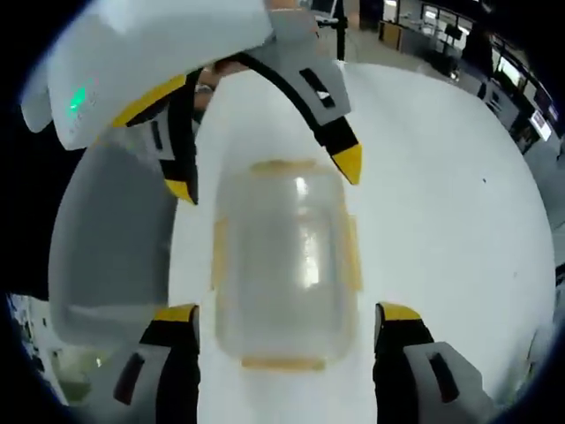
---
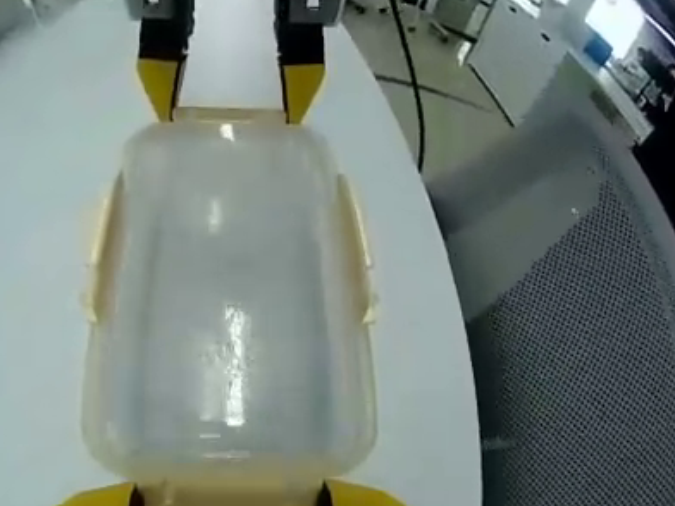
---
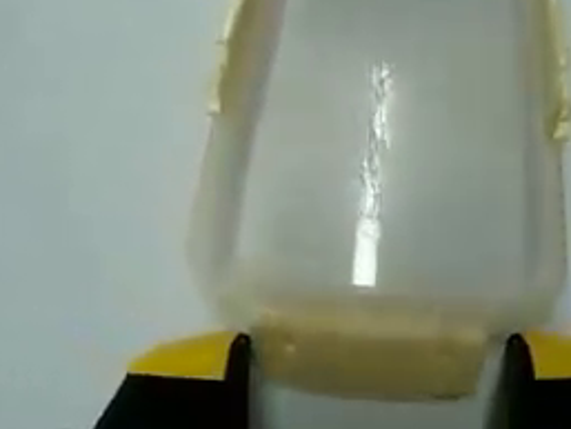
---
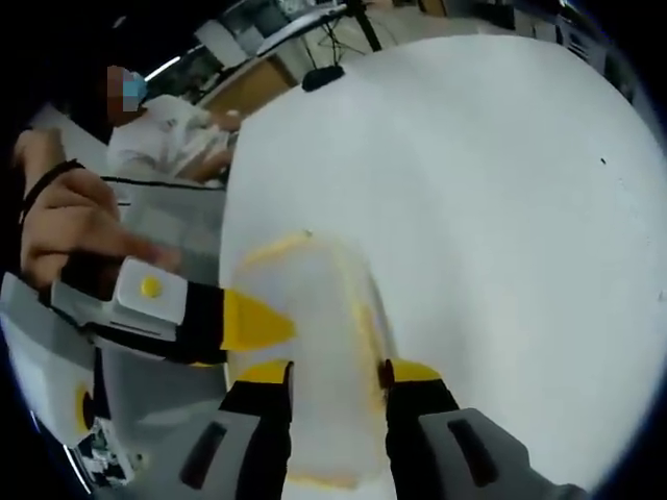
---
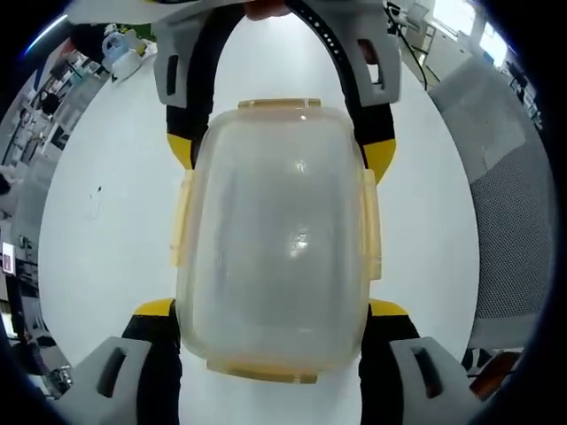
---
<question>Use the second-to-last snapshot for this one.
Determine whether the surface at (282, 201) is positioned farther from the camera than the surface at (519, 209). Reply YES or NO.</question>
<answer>YES</answer>
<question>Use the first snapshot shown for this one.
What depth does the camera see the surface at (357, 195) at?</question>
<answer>9.0in</answer>
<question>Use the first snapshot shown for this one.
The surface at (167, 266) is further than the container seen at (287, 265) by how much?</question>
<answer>1.4in</answer>
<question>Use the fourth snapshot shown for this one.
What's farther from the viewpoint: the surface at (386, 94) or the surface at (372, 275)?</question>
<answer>the surface at (386, 94)</answer>
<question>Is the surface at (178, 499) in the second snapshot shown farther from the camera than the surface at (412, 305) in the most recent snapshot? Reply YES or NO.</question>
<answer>NO</answer>
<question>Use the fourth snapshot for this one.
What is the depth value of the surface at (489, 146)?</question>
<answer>7.2in</answer>
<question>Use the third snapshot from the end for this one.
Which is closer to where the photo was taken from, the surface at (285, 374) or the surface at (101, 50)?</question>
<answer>the surface at (285, 374)</answer>
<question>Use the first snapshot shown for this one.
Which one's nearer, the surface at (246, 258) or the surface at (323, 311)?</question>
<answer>the surface at (323, 311)</answer>
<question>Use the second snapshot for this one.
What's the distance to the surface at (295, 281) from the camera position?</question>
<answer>7.4in</answer>
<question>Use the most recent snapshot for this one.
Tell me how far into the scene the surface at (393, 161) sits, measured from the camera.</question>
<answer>6.9in</answer>
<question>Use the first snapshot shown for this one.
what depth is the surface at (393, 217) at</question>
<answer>8.3in</answer>
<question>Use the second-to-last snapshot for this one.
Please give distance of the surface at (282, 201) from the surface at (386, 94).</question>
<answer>9.5in</answer>
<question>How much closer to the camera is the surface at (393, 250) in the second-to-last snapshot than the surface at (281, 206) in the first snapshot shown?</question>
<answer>1.5in</answer>
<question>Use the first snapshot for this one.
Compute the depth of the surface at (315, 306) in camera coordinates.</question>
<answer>7.2in</answer>
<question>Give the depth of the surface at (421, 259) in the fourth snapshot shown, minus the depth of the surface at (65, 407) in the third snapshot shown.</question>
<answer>1.6in</answer>
